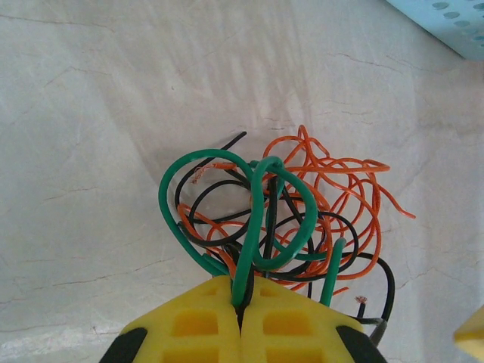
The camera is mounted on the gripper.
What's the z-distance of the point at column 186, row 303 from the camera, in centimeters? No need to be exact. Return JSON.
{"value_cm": 7}

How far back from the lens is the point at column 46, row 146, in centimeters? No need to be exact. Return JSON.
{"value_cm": 10}

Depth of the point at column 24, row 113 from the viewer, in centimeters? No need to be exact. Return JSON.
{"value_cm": 9}

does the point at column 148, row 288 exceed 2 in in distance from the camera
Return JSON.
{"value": true}

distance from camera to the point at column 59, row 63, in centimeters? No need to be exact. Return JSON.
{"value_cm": 10}

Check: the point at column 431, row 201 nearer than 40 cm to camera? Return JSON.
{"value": true}

